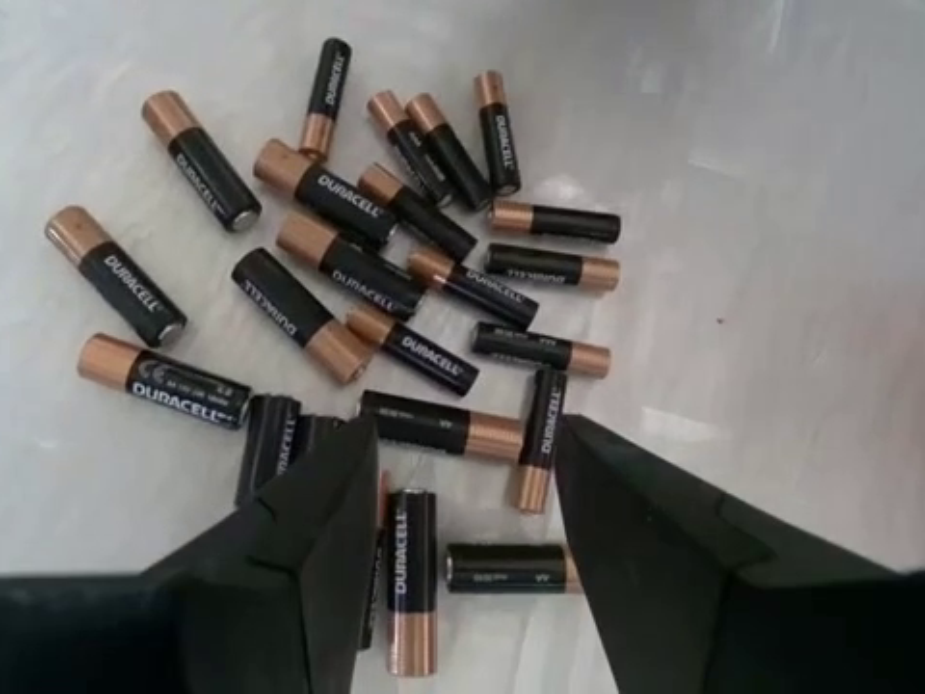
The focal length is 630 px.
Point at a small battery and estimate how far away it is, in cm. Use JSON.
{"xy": [78, 238], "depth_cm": 18.2}
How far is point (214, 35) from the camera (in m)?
0.216
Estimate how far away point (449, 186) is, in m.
0.204
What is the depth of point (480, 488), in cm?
18.9
